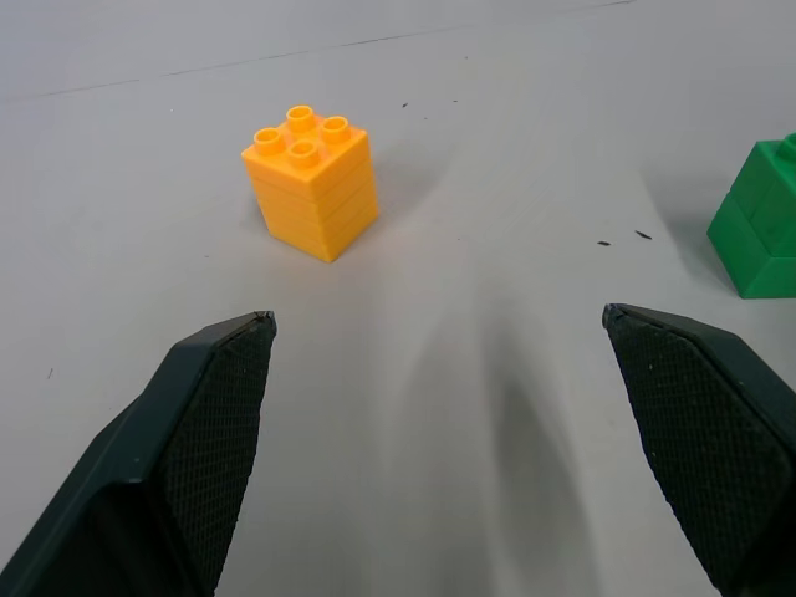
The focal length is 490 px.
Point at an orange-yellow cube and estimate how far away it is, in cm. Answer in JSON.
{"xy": [307, 164], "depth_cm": 15.0}
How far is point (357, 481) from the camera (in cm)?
12.2
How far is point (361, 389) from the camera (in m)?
0.140
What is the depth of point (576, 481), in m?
0.121
